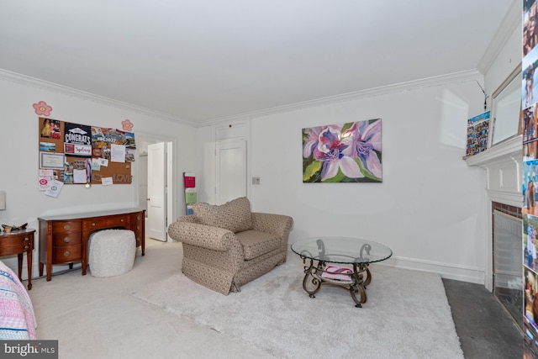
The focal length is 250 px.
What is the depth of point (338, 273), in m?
2.540
